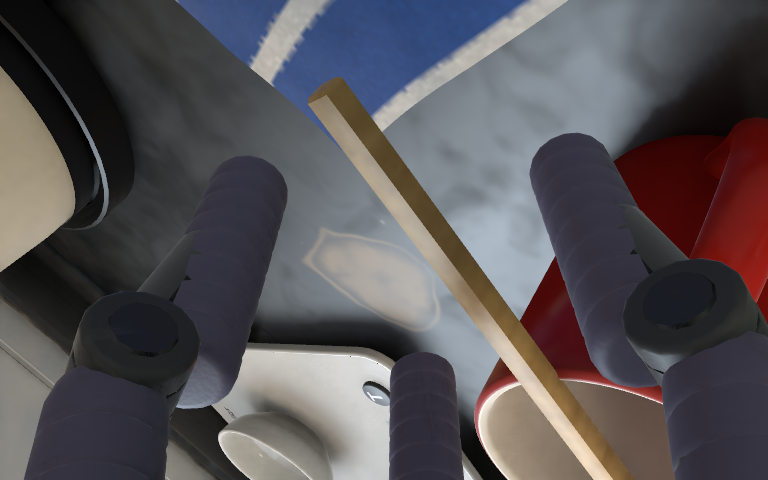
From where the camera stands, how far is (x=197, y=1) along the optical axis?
0.277m

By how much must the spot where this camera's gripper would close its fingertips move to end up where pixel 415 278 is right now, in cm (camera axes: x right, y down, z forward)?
(0.9, 0.9, 20.1)

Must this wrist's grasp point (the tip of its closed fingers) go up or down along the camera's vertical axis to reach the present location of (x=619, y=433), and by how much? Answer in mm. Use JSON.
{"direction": "down", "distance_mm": 51}

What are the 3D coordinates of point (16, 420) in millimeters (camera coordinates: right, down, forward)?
(-257, 126, 511)

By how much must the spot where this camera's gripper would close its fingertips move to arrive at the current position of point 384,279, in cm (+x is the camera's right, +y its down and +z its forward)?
(-0.5, 1.0, 21.5)

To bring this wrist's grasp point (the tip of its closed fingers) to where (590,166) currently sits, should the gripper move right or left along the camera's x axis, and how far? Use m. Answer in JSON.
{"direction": "right", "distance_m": 0.027}

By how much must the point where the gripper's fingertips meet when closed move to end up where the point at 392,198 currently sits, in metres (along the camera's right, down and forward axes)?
(-0.004, -0.016, 0.009)

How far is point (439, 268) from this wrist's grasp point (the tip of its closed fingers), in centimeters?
1.8

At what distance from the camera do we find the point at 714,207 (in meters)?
0.142

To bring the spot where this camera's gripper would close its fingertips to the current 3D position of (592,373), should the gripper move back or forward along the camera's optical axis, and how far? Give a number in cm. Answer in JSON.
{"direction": "forward", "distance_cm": 2.7}

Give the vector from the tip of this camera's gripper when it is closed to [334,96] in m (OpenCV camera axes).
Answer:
(-0.014, -0.034, 0.000)

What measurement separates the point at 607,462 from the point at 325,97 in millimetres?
107

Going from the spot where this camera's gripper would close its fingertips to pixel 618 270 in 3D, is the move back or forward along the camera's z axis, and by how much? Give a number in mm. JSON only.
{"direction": "back", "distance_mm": 38}

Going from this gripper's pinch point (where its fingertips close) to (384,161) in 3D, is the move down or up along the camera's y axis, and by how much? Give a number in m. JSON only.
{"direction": "up", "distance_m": 0.023}

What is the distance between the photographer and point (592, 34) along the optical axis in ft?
0.683

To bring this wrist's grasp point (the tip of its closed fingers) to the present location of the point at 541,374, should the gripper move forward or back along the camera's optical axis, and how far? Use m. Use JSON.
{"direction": "forward", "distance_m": 0.028}

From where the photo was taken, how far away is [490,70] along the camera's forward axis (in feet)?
0.767

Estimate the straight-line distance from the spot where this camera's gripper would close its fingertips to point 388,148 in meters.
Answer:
0.027
